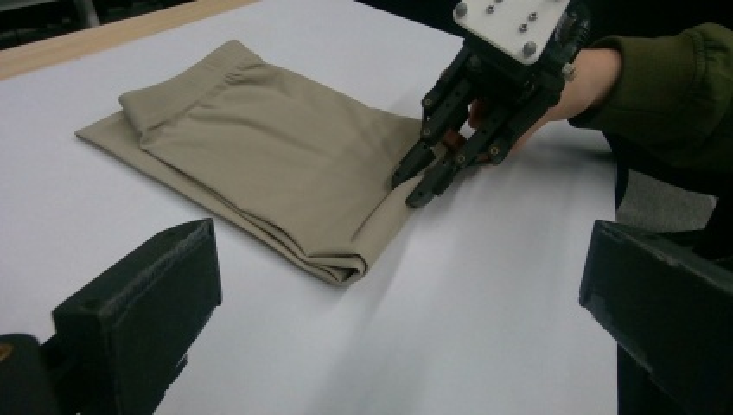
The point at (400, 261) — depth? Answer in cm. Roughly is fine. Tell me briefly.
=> Measured from the camera, the point at (400, 261) is 25 centimetres away.
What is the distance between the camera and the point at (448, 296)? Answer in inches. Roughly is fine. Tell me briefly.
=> The distance from the camera to the point at (448, 296) is 9 inches.
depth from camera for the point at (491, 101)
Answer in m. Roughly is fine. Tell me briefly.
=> Relative to the camera, the point at (491, 101) sits at a depth of 0.26 metres.
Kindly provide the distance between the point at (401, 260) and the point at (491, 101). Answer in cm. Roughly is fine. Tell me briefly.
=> The distance from the point at (401, 260) to the point at (491, 101) is 13 centimetres.
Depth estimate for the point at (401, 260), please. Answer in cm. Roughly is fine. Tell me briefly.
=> Relative to the camera, the point at (401, 260) sits at a depth of 25 centimetres.
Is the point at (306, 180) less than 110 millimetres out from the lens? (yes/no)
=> no
